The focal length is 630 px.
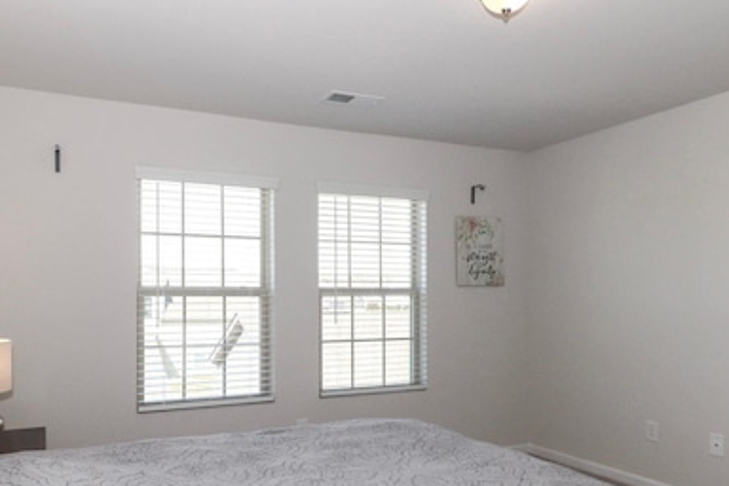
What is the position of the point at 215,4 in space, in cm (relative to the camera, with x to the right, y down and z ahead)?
(-60, -96, 254)

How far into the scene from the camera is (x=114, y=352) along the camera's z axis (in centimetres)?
364

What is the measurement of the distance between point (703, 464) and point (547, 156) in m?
2.45

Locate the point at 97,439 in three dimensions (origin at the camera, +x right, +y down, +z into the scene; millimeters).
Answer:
(-1575, 1161, 3535)

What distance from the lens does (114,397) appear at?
3610mm

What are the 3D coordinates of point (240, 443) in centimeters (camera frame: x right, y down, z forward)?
(-50, 81, 245)

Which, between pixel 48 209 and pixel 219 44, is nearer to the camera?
pixel 219 44

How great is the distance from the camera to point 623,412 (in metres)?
4.40

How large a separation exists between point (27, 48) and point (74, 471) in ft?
6.68

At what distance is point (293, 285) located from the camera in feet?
14.0

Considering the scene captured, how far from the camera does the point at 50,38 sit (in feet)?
9.19

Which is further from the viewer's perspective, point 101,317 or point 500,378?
point 500,378

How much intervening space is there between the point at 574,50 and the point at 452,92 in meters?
0.77

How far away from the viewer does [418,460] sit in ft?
7.53

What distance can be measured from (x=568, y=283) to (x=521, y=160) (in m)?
1.12

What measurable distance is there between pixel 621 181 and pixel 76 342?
372 cm

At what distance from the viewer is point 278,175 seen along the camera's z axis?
425 cm

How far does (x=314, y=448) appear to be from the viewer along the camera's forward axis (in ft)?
7.92

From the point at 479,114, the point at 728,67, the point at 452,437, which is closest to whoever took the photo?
the point at 452,437

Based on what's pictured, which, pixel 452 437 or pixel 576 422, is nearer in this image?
pixel 452 437

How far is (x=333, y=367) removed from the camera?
14.5 ft

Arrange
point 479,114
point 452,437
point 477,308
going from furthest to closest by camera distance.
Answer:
point 477,308 > point 479,114 > point 452,437

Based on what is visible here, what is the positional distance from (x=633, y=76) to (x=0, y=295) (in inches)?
144
